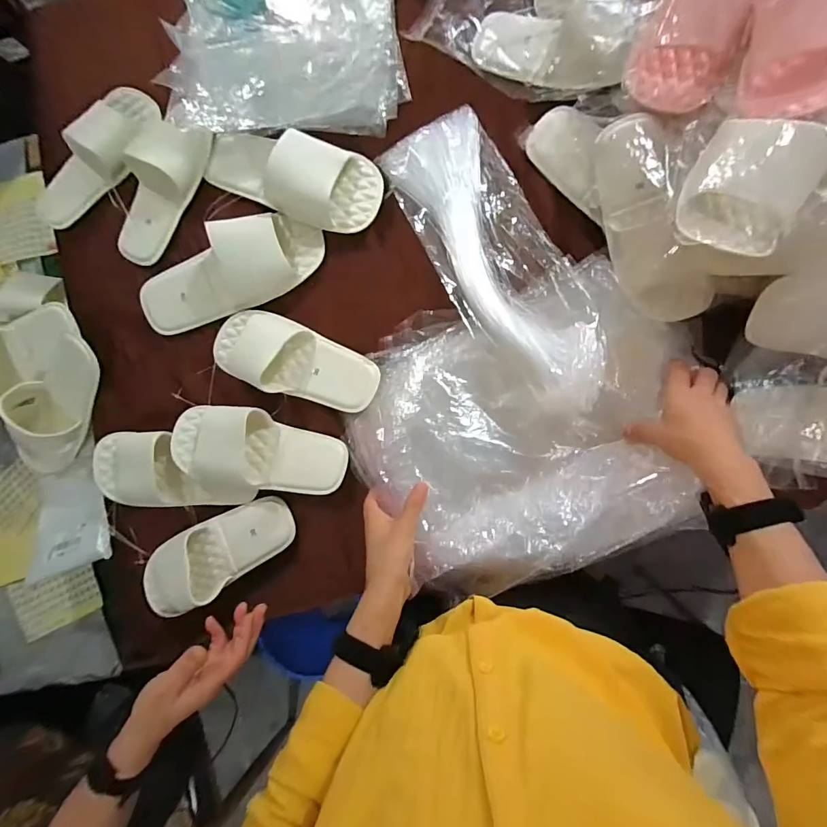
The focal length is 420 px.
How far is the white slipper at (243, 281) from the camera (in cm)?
57.1
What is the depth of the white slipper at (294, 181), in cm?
56.6
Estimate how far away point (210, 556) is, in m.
0.536
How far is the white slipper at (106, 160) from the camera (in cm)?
63.5
